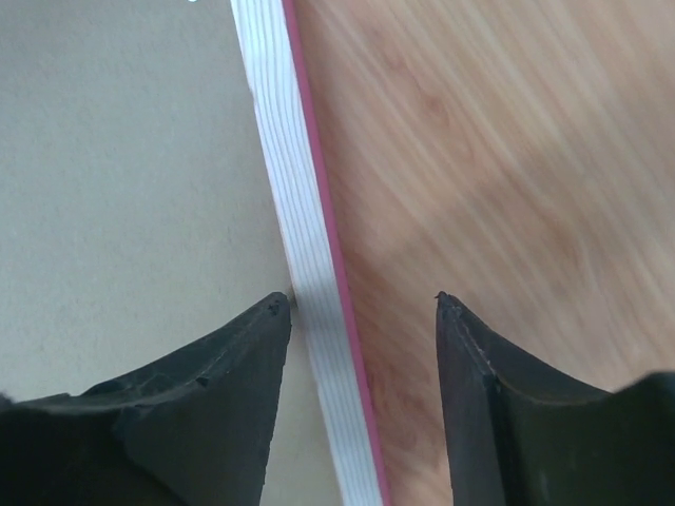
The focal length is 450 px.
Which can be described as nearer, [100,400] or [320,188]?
[100,400]

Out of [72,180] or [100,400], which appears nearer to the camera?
[100,400]

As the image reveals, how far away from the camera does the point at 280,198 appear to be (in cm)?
15.6

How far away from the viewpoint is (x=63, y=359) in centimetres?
18.5

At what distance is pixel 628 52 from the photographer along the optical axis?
13.3 centimetres

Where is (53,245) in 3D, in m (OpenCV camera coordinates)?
(-0.103, -0.003, 0.173)

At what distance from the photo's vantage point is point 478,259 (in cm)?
15.5

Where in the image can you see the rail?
(302, 242)

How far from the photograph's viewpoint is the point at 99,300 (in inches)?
6.94

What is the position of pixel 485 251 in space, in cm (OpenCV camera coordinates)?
(5.2, -0.1, 15.4)

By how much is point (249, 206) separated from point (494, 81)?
0.091 metres

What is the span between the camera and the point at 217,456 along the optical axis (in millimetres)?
86

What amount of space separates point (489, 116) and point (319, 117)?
56 millimetres

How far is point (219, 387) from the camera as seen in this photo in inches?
3.45

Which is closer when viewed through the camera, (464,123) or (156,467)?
(156,467)

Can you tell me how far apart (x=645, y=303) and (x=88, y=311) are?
205mm

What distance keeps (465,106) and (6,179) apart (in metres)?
0.162

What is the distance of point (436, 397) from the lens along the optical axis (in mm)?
170
